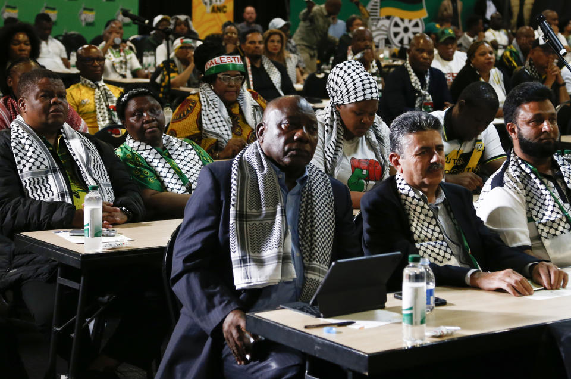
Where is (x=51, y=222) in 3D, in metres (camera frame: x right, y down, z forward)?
(-1.09, 0.15, 3.39)

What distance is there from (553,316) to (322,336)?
0.74m

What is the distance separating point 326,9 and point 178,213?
8423 millimetres

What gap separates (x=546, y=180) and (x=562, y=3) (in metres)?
13.8

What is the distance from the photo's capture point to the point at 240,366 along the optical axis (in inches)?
87.6

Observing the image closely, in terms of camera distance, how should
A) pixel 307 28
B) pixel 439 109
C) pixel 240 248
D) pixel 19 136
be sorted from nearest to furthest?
pixel 240 248, pixel 19 136, pixel 439 109, pixel 307 28

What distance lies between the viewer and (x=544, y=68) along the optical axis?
8.74 m

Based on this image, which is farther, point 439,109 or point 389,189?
point 439,109

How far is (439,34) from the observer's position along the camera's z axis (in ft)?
33.0

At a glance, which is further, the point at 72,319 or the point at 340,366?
the point at 72,319

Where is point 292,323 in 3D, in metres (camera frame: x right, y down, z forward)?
(0.02, 0.35, 1.93)

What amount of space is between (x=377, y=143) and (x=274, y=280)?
6.70ft

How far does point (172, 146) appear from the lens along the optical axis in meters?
4.25

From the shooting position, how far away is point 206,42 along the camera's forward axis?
19.7ft

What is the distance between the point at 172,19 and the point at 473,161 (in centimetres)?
729

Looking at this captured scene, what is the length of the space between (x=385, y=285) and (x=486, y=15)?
13.6 metres

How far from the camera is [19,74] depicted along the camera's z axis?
15.8ft

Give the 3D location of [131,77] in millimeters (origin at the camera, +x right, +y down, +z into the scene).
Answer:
(-2078, -1507, 9844)

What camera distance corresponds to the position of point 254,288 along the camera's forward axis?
2367mm

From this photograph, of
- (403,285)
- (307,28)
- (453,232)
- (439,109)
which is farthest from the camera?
(307,28)

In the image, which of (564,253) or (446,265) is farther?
(564,253)

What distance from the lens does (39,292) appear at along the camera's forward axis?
3.27 metres

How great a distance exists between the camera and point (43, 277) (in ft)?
10.9
